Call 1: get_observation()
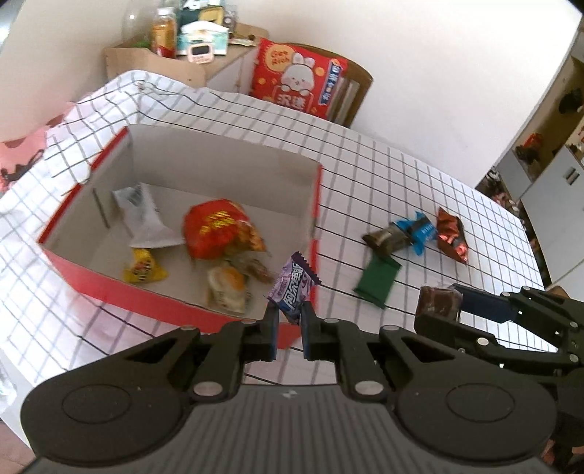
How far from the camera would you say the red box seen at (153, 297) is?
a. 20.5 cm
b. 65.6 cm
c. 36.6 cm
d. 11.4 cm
a. 20.5 cm
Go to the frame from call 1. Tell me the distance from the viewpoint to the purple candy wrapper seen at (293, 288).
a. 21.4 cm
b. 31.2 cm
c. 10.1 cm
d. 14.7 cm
d. 14.7 cm
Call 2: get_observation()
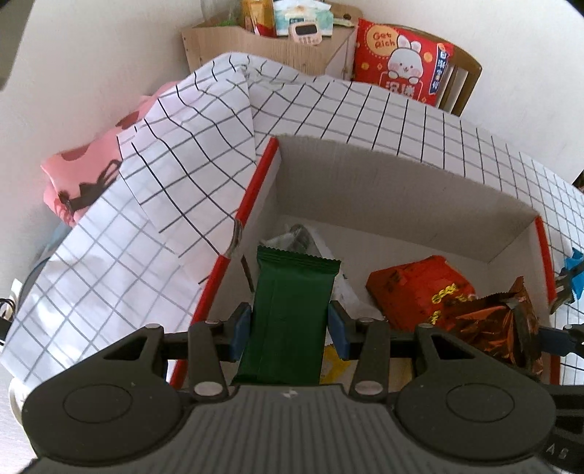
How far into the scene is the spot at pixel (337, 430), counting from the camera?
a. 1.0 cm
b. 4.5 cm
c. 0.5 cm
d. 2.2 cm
b. 4.5 cm
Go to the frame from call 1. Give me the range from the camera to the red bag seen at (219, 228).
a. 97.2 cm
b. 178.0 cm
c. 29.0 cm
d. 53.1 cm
c. 29.0 cm
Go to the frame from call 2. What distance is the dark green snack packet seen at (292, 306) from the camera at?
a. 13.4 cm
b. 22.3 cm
a. 13.4 cm
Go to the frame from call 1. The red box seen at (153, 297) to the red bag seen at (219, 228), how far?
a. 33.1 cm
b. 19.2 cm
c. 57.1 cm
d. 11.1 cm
d. 11.1 cm
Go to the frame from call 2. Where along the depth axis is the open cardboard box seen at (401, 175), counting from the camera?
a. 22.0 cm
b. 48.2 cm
a. 22.0 cm
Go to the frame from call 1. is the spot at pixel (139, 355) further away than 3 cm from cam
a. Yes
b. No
a. Yes
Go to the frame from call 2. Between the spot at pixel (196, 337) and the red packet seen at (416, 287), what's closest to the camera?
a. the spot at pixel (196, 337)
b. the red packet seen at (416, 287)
a. the spot at pixel (196, 337)
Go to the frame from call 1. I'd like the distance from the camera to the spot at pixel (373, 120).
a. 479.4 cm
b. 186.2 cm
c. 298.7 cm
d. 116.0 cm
d. 116.0 cm
